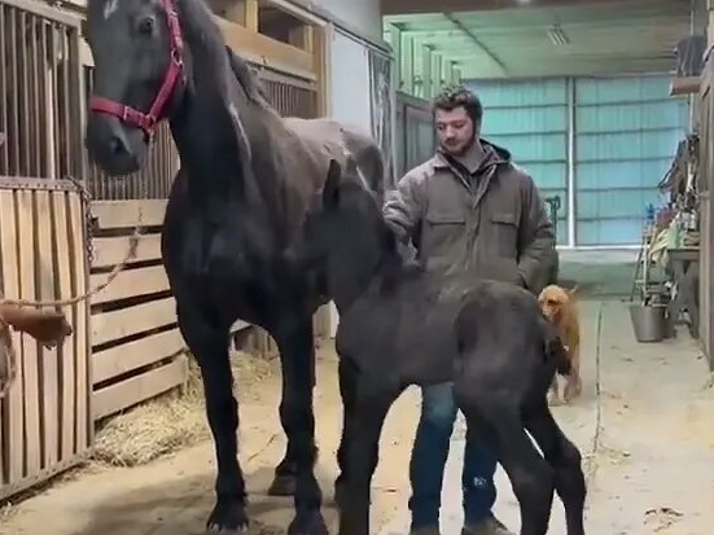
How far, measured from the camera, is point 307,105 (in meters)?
7.13

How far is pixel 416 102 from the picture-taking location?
9850 millimetres

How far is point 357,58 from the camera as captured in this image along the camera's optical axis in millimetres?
7868

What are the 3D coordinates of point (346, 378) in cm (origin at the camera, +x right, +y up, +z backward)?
(-3, -28, -289)

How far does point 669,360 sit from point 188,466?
3.41 meters

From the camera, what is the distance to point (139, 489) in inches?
158

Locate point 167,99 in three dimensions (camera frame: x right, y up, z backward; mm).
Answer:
(-468, 417, -2855)

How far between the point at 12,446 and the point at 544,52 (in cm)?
1246

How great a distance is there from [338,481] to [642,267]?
669cm

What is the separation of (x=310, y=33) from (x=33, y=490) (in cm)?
413

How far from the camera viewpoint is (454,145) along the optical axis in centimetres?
320

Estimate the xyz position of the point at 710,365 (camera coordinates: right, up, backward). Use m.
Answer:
(1.89, -0.53, -6.29)

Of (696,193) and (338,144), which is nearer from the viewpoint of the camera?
(338,144)

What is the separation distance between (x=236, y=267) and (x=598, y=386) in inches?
127

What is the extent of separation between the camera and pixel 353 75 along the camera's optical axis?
7.75 m

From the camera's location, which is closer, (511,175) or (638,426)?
(511,175)

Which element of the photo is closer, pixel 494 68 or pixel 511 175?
pixel 511 175

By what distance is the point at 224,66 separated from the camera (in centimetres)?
306

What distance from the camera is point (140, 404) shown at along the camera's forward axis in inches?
198

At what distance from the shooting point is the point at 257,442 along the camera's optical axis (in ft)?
15.7

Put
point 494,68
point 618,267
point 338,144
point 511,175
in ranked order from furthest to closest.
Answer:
point 494,68
point 618,267
point 338,144
point 511,175

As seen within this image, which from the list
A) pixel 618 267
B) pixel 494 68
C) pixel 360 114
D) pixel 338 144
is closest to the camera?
pixel 338 144

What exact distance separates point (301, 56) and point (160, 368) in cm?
257
